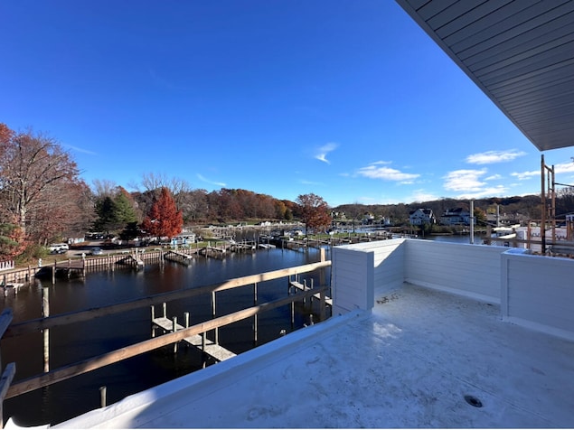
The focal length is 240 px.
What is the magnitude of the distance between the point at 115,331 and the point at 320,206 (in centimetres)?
3101

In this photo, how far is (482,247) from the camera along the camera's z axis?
3568mm

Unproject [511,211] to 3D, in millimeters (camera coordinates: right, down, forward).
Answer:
(33156, -462, 35630)

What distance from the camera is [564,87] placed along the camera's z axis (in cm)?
256

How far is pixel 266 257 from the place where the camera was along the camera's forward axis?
25.1 meters

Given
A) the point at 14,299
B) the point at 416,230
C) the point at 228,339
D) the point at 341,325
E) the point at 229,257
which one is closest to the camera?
the point at 341,325

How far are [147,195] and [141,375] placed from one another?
33.9 m

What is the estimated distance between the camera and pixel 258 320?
10839 mm

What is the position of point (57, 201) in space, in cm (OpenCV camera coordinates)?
(-1610, -92, 1701)

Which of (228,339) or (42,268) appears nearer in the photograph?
(228,339)

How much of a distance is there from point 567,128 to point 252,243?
1156 inches

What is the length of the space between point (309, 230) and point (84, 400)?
3774 cm

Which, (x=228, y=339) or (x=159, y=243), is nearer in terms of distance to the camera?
(x=228, y=339)

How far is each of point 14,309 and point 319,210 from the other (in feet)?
104

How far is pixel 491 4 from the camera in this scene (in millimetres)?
1605

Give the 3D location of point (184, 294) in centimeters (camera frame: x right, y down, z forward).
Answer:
(-111, 86, 263)

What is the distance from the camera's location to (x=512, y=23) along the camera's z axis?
177 cm

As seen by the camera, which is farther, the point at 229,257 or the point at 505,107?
the point at 229,257

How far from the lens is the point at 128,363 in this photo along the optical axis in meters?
7.99

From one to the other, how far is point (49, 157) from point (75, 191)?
3.35 metres

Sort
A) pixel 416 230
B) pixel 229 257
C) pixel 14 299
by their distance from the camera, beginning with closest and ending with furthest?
pixel 14 299 < pixel 229 257 < pixel 416 230

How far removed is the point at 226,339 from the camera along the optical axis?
30.3ft

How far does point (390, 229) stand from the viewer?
1788 inches
